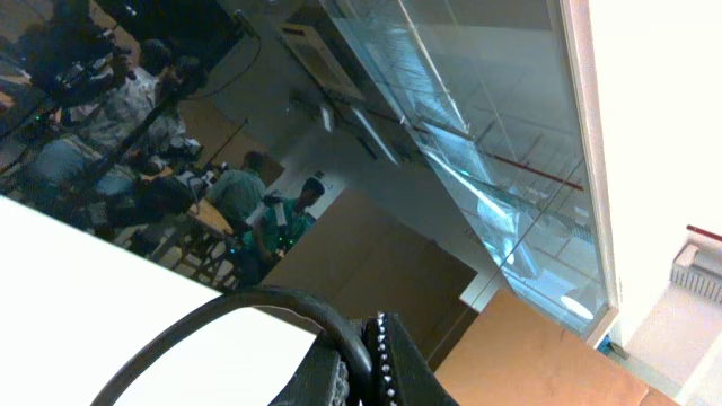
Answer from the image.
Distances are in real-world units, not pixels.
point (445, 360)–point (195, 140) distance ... 91 centimeters.
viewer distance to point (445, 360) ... 109 centimeters.
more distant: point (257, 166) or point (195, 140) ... Point (257, 166).
